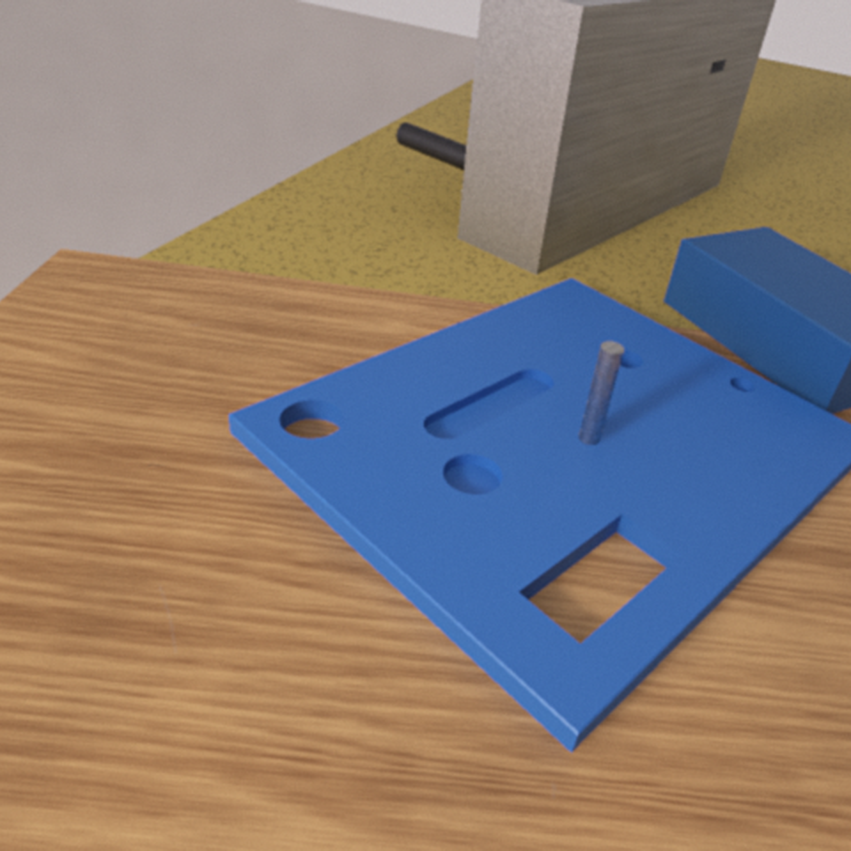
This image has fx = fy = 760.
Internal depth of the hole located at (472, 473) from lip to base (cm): 0.5 cm
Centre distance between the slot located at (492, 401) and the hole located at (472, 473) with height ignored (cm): 4.2 cm
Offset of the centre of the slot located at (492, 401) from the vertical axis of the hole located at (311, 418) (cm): 6.5 cm
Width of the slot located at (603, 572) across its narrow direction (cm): 2.2 cm
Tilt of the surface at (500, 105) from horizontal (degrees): 90 deg
